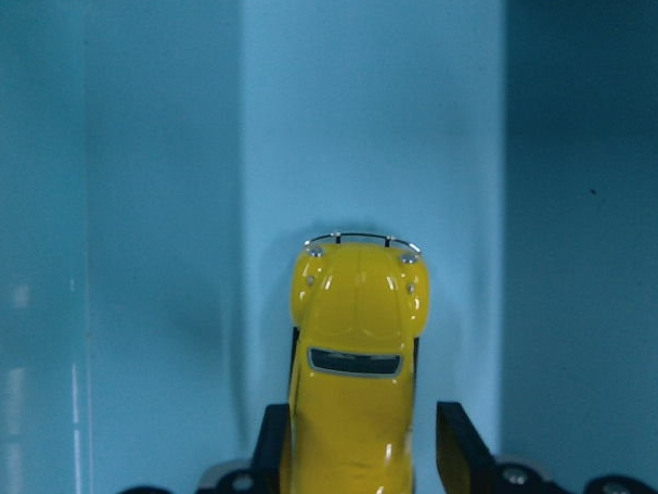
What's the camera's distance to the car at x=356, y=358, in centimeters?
15.3 cm from the camera.

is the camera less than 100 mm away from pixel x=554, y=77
Nope

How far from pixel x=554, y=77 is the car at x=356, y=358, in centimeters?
They're about 12.2 cm apart.

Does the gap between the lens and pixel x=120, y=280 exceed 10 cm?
Yep

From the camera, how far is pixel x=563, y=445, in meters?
0.184 m from the camera.

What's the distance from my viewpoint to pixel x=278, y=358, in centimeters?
About 19.1 cm from the camera.

